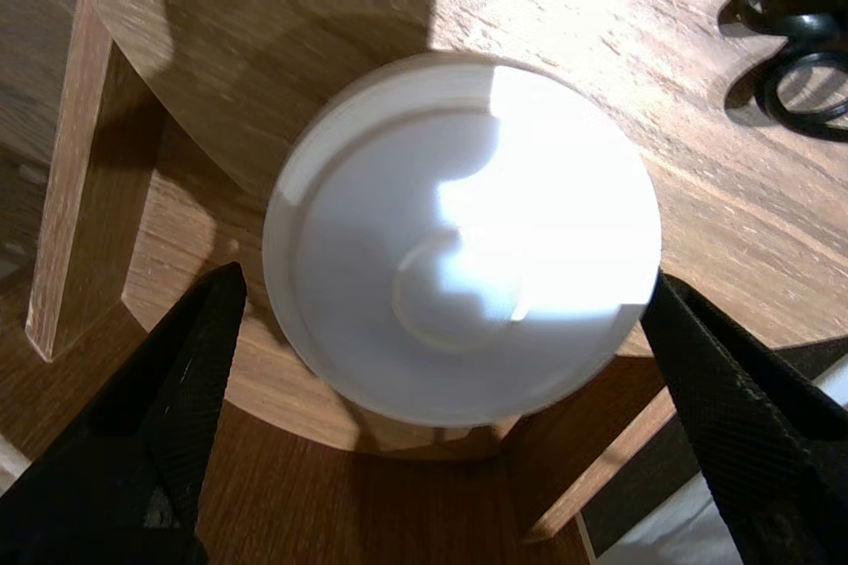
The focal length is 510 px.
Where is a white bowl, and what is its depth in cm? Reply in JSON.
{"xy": [462, 234], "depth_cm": 9.1}
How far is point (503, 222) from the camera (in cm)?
9.0
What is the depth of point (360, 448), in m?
0.33
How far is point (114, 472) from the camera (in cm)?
6.5
